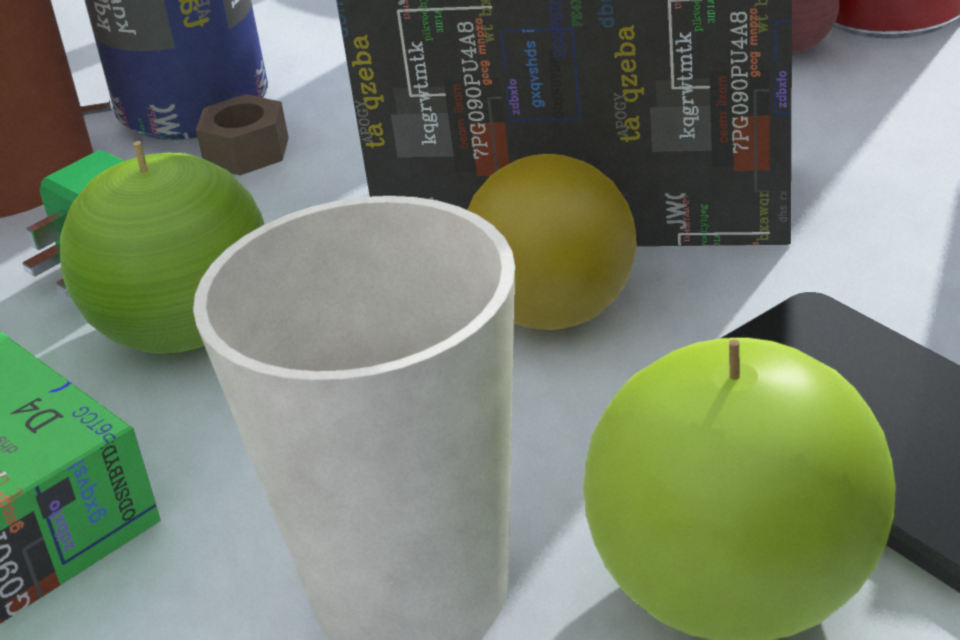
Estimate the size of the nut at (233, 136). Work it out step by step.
Physical size ≈ 3.5 cm
Edge pixels: (199, 145), (285, 124)
Size in pixels = √((285 - 199)² + (145 - 124)²) = 89 px
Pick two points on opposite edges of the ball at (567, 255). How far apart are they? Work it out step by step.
Physical size ≈ 5.5 cm
Edge pixels: (526, 157), (593, 317)
Size in pixels = √((593 - 526)² + (317 - 157)²) = 173 px
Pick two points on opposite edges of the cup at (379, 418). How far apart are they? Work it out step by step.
Physical size ≈ 6.6 cm
Edge pixels: (234, 418), (511, 418)
Size in pixels = 511 - 234 = 277 px
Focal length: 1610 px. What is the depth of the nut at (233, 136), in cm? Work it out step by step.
Depth = focal length · physical size / size in pixels = 1610 · 3.5 / 89 = 63.3 cm
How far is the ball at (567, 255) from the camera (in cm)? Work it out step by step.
Depth = focal length · physical size / size in pixels = 1610 · 5.5 / 173 = 51.2 cm
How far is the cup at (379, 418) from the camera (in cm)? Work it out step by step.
Depth = focal length · physical size / size in pixels = 1610 · 6.6 / 277 = 38.4 cm
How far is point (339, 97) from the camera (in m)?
0.684
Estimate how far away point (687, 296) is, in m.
0.538
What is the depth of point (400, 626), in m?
0.407
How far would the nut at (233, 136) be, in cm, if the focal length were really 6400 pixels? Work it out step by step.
Depth = focal length · physical size / size in pixels = 6400 · 3.5 / 89 = 251.7 cm
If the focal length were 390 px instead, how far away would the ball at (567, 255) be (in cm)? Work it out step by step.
Depth = focal length · physical size / size in pixels = 390 · 5.5 / 173 = 12.4 cm
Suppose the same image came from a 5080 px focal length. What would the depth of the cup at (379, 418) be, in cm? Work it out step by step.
Depth = focal length · physical size / size in pixels = 5080 · 6.6 / 277 = 121.0 cm
